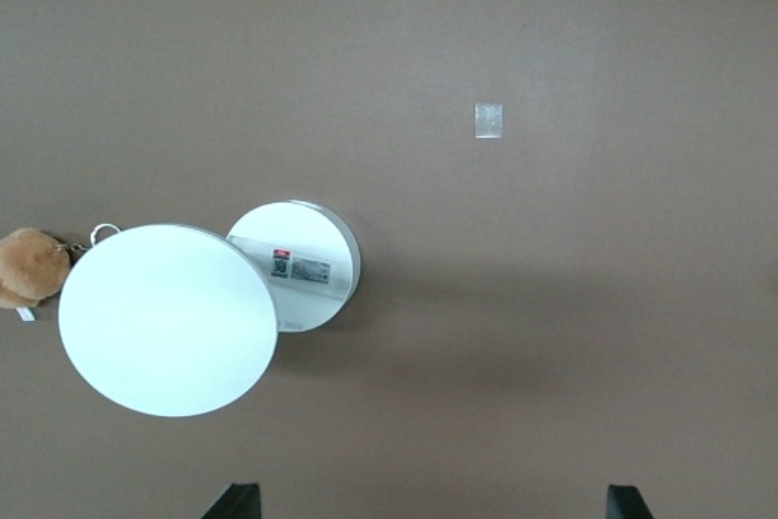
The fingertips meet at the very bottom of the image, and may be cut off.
Is the white round-based stand at (301, 244) less than 0.18 m from the gripper's fingertips? (yes/no)
No.
